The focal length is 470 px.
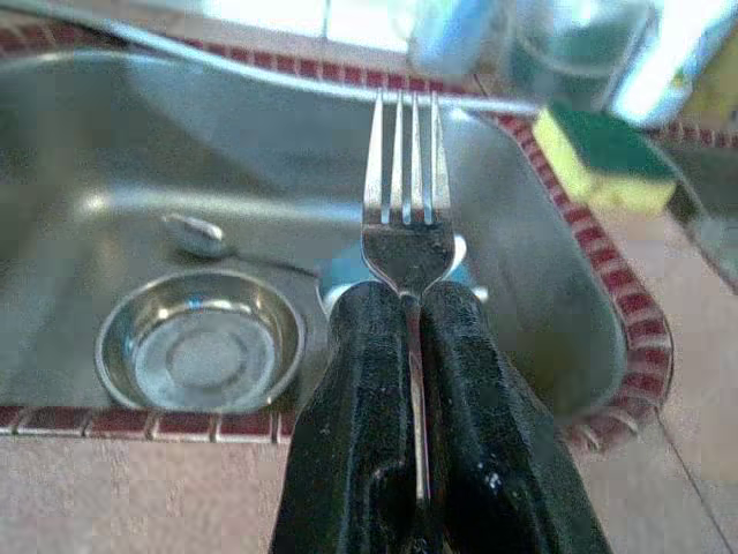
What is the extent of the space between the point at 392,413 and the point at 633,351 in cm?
21.5

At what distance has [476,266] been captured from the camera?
16.61 inches

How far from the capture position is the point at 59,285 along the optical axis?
1.212 ft

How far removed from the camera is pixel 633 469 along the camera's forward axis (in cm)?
17.5

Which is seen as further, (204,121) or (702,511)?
(204,121)

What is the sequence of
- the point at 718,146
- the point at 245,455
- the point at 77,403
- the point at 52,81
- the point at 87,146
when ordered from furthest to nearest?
the point at 718,146 → the point at 87,146 → the point at 52,81 → the point at 77,403 → the point at 245,455

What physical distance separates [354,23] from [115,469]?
0.432 metres

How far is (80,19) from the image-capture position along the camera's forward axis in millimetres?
360

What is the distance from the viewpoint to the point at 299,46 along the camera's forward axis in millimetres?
429

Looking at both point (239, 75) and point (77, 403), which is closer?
point (77, 403)

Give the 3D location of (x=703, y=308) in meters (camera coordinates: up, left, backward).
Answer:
(-0.019, -0.183, -0.255)

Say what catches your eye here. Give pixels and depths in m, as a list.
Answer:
- small steel bowl (201, 341): 0.380 m
- steel fork (404, 219): 0.131 m
- spoon (198, 234): 0.441 m

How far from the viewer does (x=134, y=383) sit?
1.088 feet

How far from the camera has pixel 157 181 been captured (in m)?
0.435

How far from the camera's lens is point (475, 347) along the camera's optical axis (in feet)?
0.243

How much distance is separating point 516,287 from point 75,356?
33.3 cm

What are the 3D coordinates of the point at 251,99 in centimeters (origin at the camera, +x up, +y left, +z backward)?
(15.0, 10.4, -40.0)

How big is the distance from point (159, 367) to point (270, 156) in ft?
0.698
